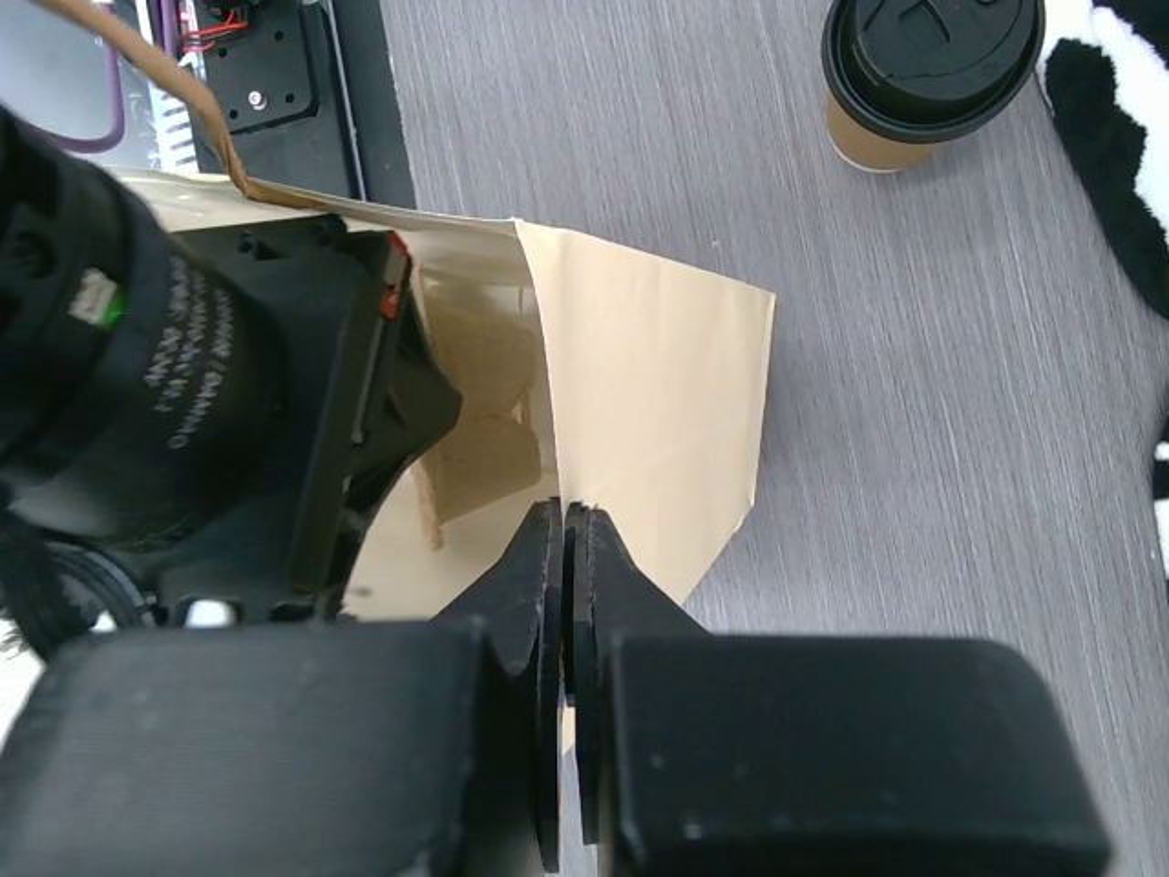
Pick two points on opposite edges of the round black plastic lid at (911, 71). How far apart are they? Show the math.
Actual size ≈ 8.1 cm
Edge pixels: (830, 71), (1031, 71)
Apparent size = 1031 - 830 = 201 px
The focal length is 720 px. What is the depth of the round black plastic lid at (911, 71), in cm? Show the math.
Distance = focal length * actual size / apparent size = 720 * 8.1 / 201 = 29.0 cm
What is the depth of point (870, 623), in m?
0.405
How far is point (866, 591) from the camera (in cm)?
40.5
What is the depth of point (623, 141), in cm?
42.0
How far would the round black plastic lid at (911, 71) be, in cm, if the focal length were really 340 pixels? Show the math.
Distance = focal length * actual size / apparent size = 340 * 8.1 / 201 = 13.7 cm
